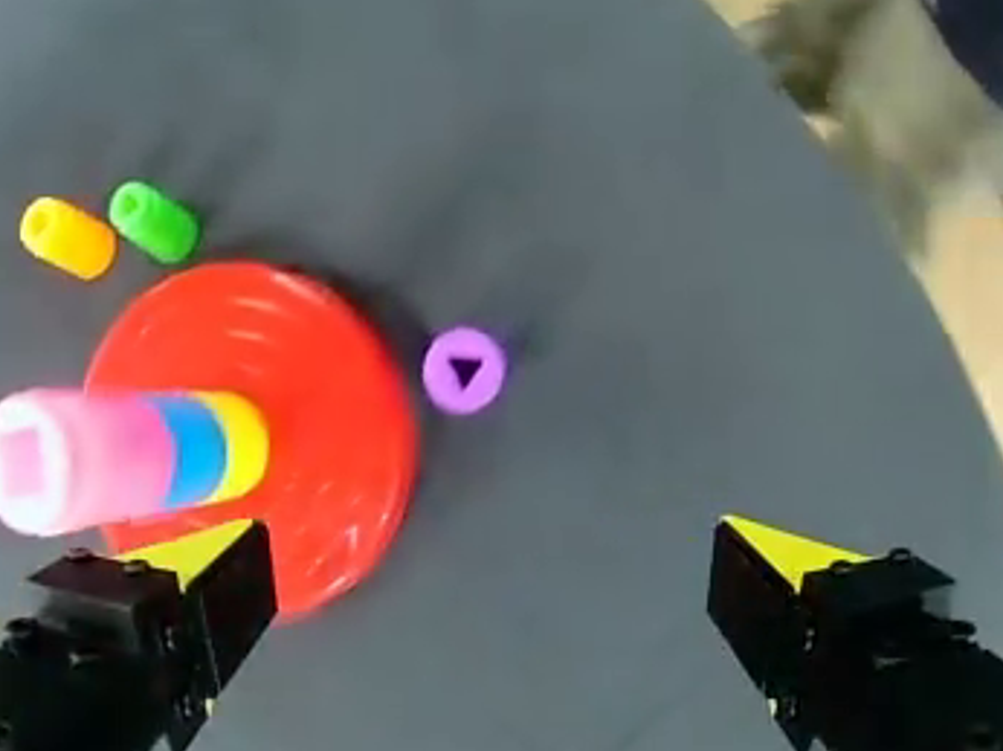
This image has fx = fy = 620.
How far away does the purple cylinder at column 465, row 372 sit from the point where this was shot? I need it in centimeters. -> I'd estimate 24.4 centimeters.
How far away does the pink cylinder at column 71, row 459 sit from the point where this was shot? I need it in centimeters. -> I'd estimate 11.5 centimeters.
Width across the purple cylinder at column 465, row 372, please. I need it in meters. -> 0.032 meters wide.
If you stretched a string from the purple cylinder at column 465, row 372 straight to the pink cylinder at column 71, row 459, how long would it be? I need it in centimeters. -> ~15.6 centimeters
